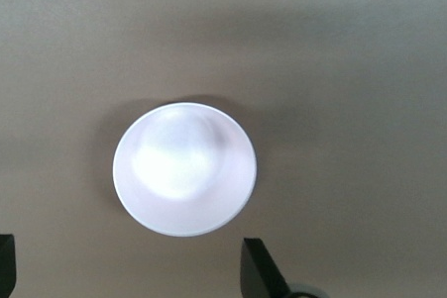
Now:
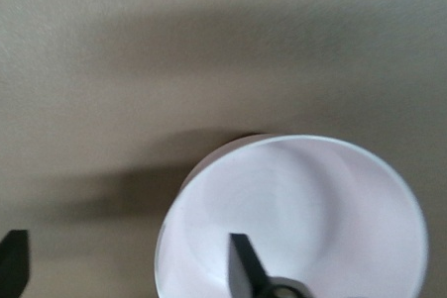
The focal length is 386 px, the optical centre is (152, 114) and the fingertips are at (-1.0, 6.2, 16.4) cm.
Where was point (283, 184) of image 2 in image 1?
[193, 134]
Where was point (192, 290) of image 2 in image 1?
[132, 181]
